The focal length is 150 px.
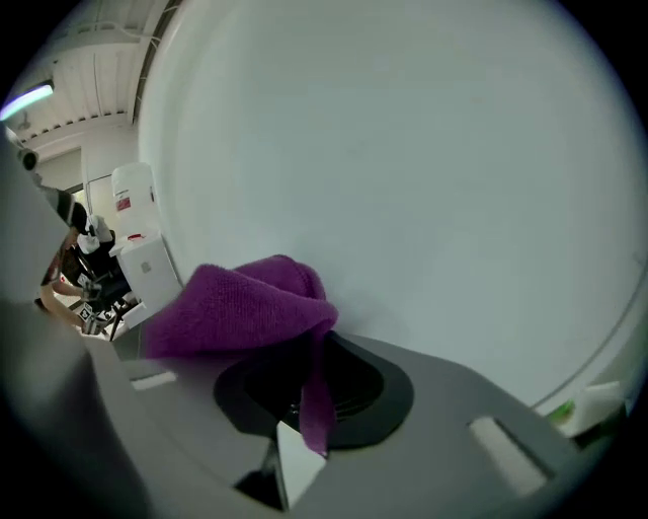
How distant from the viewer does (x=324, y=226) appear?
5.05 inches

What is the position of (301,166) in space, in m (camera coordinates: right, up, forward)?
(-0.019, 0.075, 0.116)

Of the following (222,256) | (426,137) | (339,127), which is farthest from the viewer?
(222,256)

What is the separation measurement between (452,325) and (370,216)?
0.120 meters

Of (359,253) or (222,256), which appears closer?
(359,253)

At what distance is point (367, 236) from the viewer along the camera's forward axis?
114 mm

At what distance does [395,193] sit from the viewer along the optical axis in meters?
0.092

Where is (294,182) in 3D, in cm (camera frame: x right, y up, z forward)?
(-2.7, 6.5, 12.5)

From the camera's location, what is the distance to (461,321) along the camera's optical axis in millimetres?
99

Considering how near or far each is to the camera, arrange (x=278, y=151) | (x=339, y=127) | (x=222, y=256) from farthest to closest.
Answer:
1. (x=222, y=256)
2. (x=278, y=151)
3. (x=339, y=127)

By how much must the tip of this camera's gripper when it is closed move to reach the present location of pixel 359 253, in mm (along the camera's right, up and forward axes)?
(36, 56, 16)

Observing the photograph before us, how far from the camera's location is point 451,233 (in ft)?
0.275

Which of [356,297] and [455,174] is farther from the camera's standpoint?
[356,297]

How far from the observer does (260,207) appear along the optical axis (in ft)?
0.510

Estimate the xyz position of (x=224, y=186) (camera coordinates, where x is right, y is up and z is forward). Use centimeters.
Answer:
(-13.5, 9.6, 17.4)

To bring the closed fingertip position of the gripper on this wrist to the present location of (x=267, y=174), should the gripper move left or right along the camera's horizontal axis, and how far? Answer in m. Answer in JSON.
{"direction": "left", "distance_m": 0.049}

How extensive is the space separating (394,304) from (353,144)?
0.131 m

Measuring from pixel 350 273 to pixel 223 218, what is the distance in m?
0.202

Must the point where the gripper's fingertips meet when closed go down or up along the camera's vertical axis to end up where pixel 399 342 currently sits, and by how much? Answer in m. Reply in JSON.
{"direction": "down", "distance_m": 0.034}

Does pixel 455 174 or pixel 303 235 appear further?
pixel 303 235

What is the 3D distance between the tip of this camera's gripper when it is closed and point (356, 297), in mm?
52

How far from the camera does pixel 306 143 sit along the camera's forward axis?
0.346ft

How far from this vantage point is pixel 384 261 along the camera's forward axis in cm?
11.5

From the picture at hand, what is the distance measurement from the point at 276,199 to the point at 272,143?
0.174ft

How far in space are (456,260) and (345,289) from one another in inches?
3.73

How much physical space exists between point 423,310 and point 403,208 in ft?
0.284

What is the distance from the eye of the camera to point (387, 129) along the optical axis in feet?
0.253
